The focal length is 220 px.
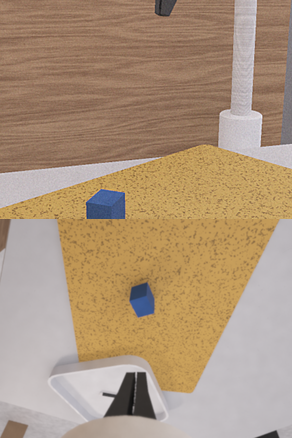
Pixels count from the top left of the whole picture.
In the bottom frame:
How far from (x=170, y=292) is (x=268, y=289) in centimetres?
16.8

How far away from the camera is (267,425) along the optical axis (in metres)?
0.732

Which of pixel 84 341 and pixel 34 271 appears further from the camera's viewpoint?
pixel 84 341

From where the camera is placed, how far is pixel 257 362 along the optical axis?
20.35 inches

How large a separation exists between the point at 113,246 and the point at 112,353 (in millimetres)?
254

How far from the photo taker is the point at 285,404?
2.085 feet

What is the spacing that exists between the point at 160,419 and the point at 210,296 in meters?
0.446

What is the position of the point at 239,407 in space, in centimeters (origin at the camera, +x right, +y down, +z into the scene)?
(27.7, 23.6, 66.2)

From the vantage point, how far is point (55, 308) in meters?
0.431

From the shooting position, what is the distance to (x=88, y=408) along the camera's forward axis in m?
0.695

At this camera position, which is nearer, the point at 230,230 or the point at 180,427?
the point at 230,230

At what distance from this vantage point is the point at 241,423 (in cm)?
73.1

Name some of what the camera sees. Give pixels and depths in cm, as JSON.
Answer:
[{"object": "pencil", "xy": [107, 395], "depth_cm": 62.1}, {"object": "tray", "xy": [102, 381], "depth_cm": 58.8}, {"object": "block", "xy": [142, 300], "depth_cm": 35.5}]

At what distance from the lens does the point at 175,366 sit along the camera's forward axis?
0.536 meters

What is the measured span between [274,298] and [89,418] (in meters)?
0.623

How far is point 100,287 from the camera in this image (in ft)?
1.281

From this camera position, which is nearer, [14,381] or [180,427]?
[14,381]

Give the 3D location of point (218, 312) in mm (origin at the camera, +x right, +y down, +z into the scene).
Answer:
(135, -29, 418)
